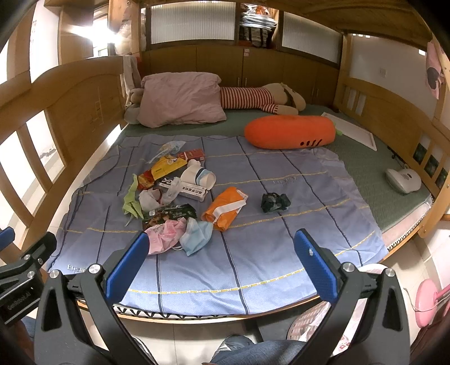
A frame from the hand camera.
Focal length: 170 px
(1) If the robot pushed the pink wrapper sideways toward the striped plush doll, would it push to the left or right, as seen by the camera?
Solution: right
(2) Horizontally speaking, is the dark crumpled wad between the dark snack packet at (169, 213) and the left edge of the image?
Solution: no
(3) If a scanner read this picture from top to bottom, which of the dark snack packet at (169, 213) or the striped plush doll would get scanned first?
Solution: the striped plush doll
(4) Which direction, left or right, is a sideways-moving arm going if it passes over the dark snack packet at (169, 213) before the striped plush doll?
Solution: right
(5) Assuming the dark crumpled wad and the striped plush doll were identical in real size, which would cover more pixels, the dark crumpled wad or the striped plush doll?
Solution: the dark crumpled wad
(6) If the dark snack packet at (169, 213) were moved to exactly where the striped plush doll is, would it look smaller in the photo?
Solution: yes
